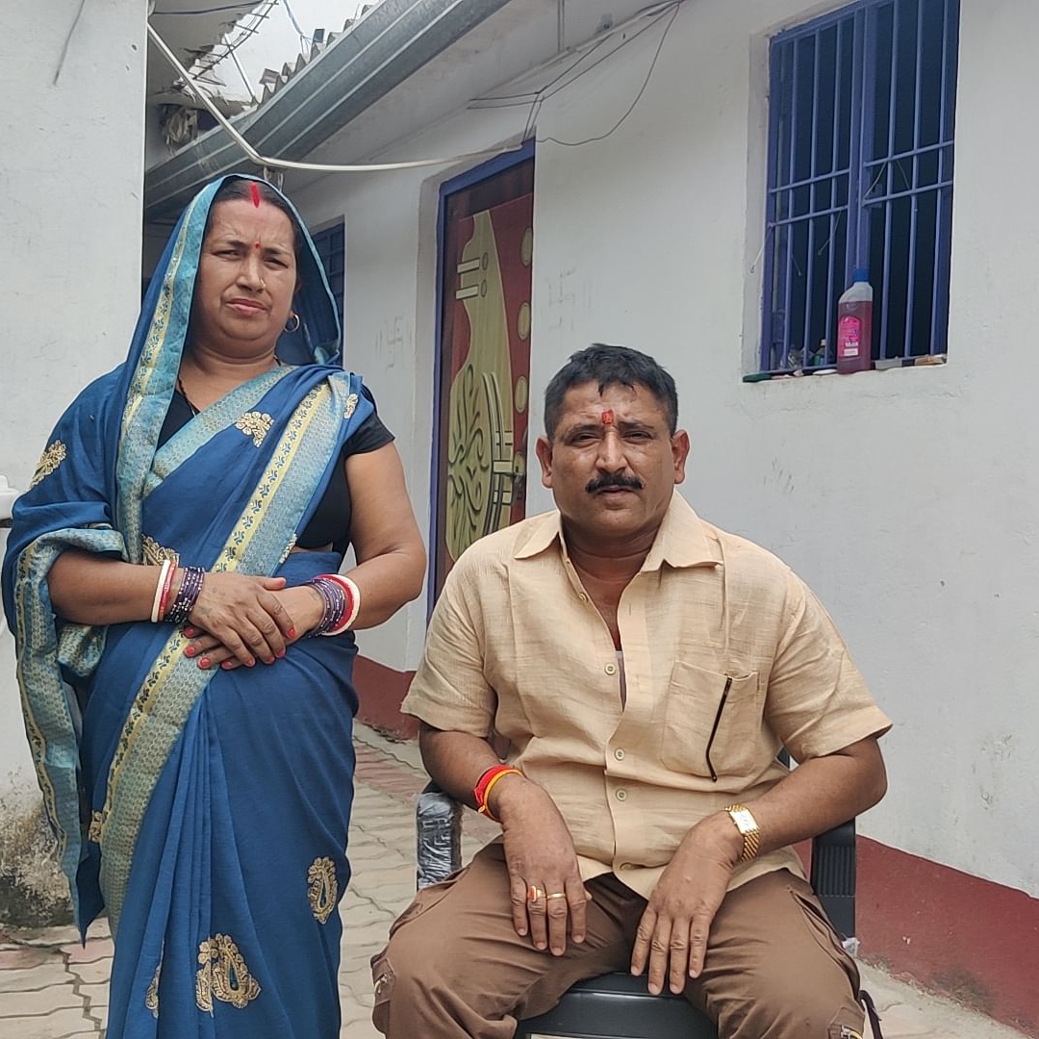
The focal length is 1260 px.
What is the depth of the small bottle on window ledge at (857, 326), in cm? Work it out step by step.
Edge pixels: (857, 268), (856, 372)
True span ~ 31.2 cm
Apparent span = sqrt((857 - 856)**2 + (372 - 268)**2) = 104 px
Distance = focal length * true span / apparent span = 1260 * 31.2 / 104 = 378.0 cm
